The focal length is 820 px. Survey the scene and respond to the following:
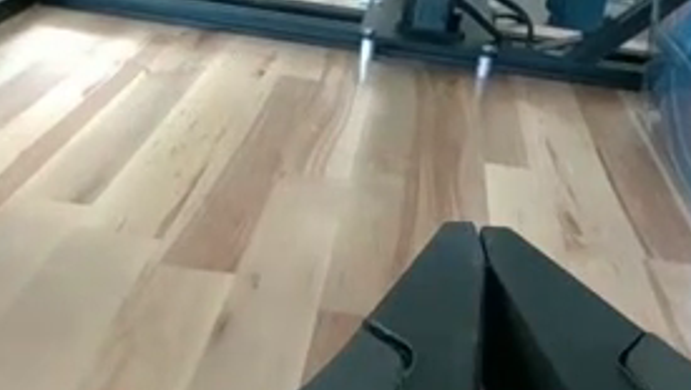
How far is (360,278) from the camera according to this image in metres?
0.404

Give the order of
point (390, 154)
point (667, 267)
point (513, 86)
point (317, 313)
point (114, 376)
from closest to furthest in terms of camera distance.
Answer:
point (114, 376) < point (317, 313) < point (667, 267) < point (390, 154) < point (513, 86)

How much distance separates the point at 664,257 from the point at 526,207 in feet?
0.275

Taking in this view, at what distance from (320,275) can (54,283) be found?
0.395 ft

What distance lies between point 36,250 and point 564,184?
305 mm

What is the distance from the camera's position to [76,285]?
384mm

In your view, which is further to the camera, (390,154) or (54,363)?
(390,154)

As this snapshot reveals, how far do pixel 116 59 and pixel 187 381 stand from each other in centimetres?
35.1

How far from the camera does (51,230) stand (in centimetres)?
42.0

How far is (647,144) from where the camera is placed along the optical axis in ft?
1.885

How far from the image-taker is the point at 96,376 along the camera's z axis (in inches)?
13.16

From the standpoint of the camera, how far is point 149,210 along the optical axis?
0.444 metres

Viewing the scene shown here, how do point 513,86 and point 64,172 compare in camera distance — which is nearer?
point 64,172

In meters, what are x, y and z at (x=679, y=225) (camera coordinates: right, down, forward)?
(0.201, 0.018, 0.475)

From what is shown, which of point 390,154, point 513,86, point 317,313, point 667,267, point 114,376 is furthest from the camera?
point 513,86

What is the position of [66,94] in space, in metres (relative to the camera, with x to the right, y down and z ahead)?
(-0.185, -0.068, 0.558)

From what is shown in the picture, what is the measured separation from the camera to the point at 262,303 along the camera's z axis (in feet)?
1.256

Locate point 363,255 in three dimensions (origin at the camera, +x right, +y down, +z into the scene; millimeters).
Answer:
(10, 30, 422)

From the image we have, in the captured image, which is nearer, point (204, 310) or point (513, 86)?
point (204, 310)

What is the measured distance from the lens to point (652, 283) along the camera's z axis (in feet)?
1.384

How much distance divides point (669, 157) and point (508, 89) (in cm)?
14.2

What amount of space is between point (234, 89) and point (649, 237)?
305 millimetres

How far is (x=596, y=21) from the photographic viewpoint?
0.735m
